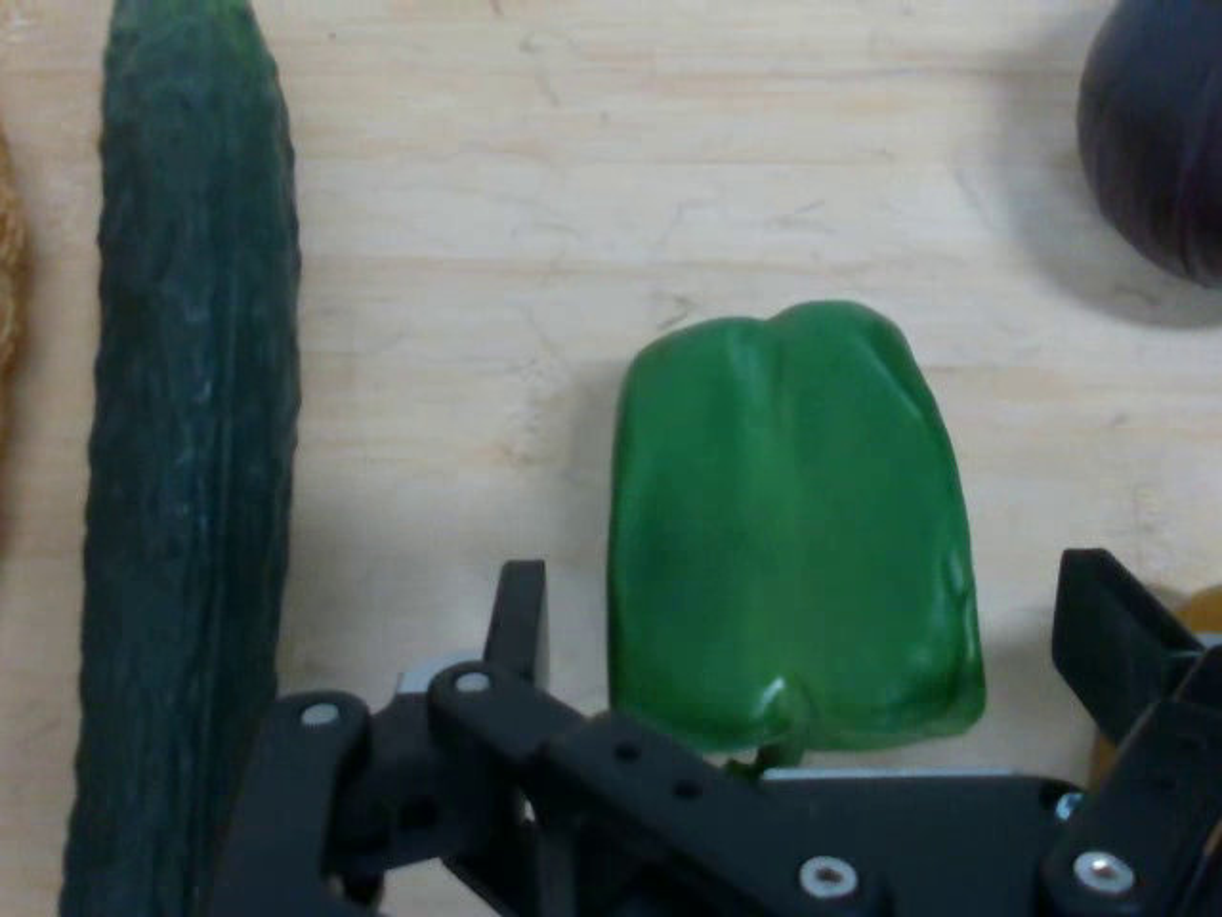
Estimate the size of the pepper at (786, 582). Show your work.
Physical size: about 7.3 cm
Edge pixels: (760, 321), (804, 749)
Size in the image = sqrt((804 - 760)^2 + (749 - 321)^2) = 430 px
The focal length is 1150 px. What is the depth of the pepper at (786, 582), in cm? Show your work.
Depth = focal length * physical size / size in the image = 1150 * 7.3 / 430 = 19.5 cm
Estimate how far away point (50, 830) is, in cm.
23.8
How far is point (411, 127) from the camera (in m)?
0.28
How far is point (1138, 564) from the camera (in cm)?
24.2
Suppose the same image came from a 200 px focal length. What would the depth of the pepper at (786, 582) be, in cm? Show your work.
Depth = focal length * physical size / size in the image = 200 * 7.3 / 430 = 3.4 cm
